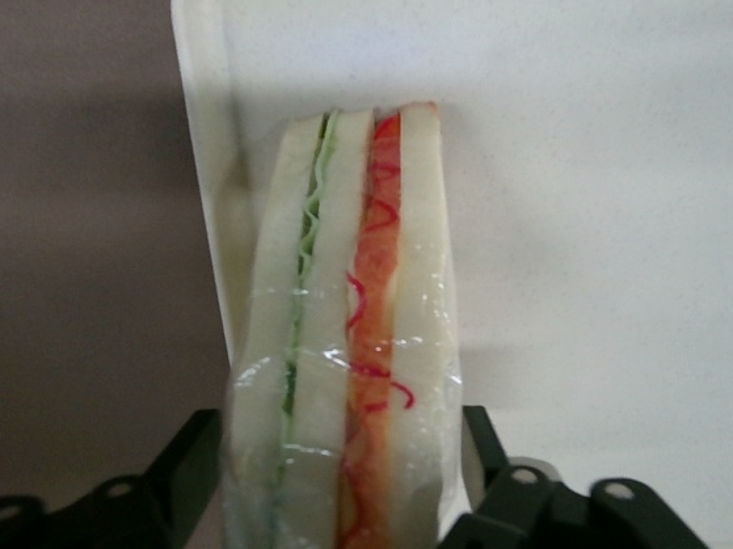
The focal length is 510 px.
the sandwich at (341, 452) separation from fingertips: 5.6 centimeters
